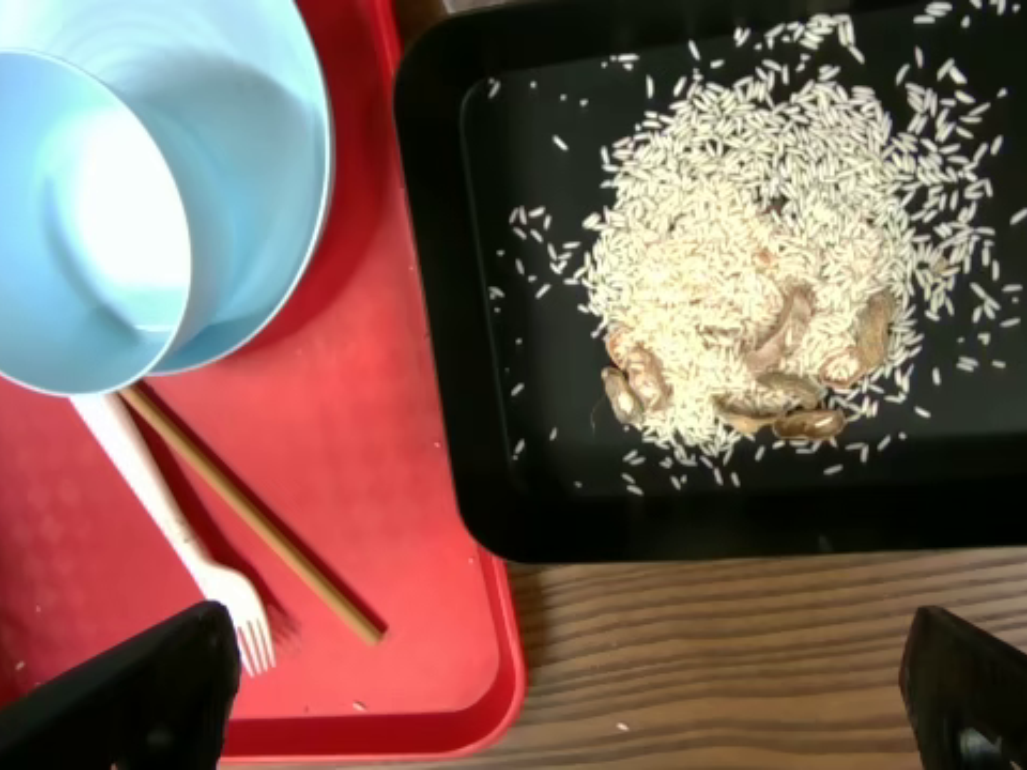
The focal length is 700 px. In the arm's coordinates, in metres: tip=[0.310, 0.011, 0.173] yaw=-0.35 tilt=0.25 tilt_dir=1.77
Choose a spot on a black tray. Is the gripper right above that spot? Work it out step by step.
Black tray: pixel (963, 488)
Spot straight below the gripper: (633, 377)
Error right in the image ≈ 0.124 m
Error up in the image ≈ -0.039 m
Image right, in the arm's axes = (cos(yaw), sin(yaw)) = (cos(-0.35), sin(-0.35)) = (0.939, -0.343)
Image up, in the arm's axes = (-sin(yaw), cos(yaw)) = (0.343, 0.939)
Move = error right · image right + error up · image up = 0.124 · (0.939, -0.343) + (-0.039) · (0.343, 0.939) = (0.103, -0.079) m
Target = tip + move = (0.310, 0.011) + (0.103, -0.079) = (0.413, -0.068) m
Length of the move = √(0.103² + (-0.079)²) = 0.130 m
Lined up (within 0.02 m)? 0.130 ≥ 0.02, so no
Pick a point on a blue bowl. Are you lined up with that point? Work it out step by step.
Blue bowl: pixel (35, 195)
Spot straight below the gripper: (633, 377)
Error right in the image ≈ -0.248 m
Error up in the image ≈ 0.069 m
Image right, in the arm's axes = (cos(yaw), sin(yaw)) = (cos(-0.35), sin(-0.35)) = (0.939, -0.343)
Image up, in the arm's axes = (-sin(yaw), cos(yaw)) = (0.343, 0.939)
Move = error right · image right + error up · image up = -0.248 · (0.939, -0.343) + 0.069 · (0.343, 0.939) = (-0.209, 0.150) m
Target = tip + move = (0.310, 0.011) + (-0.209, 0.150) = (0.101, 0.161) m
Length of the move = √((-0.209)² + 0.150²) = 0.257 m
Lined up (within 0.02 m)? 0.257 ≥ 0.02, so no
